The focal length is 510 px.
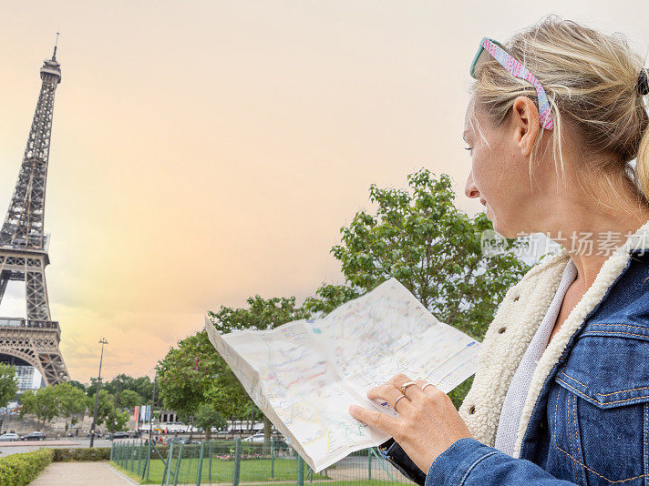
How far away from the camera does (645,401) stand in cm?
83

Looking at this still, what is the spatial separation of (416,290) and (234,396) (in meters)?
14.9

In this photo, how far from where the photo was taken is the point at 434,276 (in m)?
8.75

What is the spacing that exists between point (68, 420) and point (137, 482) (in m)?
61.9

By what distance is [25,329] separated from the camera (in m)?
46.4

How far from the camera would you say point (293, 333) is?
1.59 meters

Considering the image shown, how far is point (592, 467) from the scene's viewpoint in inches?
34.0

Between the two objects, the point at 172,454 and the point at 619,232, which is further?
the point at 172,454

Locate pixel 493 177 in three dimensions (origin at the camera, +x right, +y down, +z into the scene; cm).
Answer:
(41, -16, 124)

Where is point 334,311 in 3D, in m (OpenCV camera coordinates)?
(0.03, 0.23, 1.67)

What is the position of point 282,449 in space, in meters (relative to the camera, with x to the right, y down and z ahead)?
(-0.89, 4.33, 10.66)

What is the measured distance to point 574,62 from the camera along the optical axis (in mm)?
1180

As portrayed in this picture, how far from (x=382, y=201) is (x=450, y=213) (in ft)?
4.69

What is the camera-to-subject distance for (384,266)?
8.09 metres

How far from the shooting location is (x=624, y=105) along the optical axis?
117 centimetres

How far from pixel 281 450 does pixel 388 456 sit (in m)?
10.3

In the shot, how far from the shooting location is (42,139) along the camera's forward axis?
5285 cm

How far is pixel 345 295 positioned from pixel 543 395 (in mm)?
7517

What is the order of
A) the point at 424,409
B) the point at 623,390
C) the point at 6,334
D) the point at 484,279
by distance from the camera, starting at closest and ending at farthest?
the point at 623,390 < the point at 424,409 < the point at 484,279 < the point at 6,334

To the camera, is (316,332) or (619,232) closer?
(619,232)

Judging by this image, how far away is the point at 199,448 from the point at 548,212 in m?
15.2

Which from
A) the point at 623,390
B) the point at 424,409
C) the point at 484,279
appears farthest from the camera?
the point at 484,279

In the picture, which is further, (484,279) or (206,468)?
(206,468)
